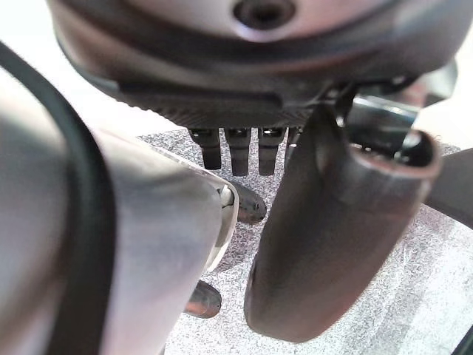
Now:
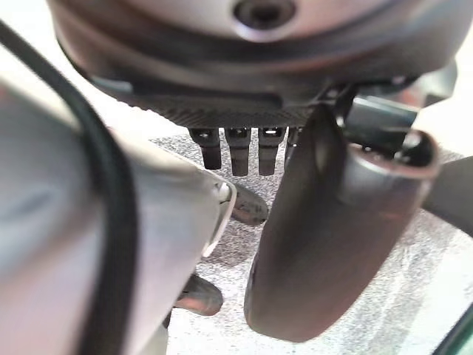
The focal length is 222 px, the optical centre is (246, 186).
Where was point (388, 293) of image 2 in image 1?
[388, 289]
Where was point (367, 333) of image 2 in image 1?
[369, 330]
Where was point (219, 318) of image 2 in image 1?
[218, 320]
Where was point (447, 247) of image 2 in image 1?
[446, 240]
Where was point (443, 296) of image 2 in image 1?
[442, 290]
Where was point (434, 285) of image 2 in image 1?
[434, 279]
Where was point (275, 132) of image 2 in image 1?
on the gripper
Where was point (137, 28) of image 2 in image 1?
on the gripper
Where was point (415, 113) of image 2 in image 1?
on the gripper
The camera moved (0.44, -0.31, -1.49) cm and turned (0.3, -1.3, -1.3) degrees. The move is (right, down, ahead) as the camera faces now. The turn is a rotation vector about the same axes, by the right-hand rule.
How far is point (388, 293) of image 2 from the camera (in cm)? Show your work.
Match in image 1: (388, 289)
Lens distortion: small
With the camera's turn undone = (388, 289) rotated by (-0.3, 1.3, 1.3) degrees = (393, 295)
Parallax in x = 393 - 388 = 5 px, too small to triangulate
Depth by eye ≈ 55.2 cm
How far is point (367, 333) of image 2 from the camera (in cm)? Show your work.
Match in image 1: (369, 330)
Lens distortion: small
With the camera's turn undone = (369, 330) rotated by (-0.3, 1.3, 1.3) degrees = (373, 336)
Parallax in x = 373 - 367 = 6 px, too small to triangulate
Depth by eye ≈ 55.2 cm
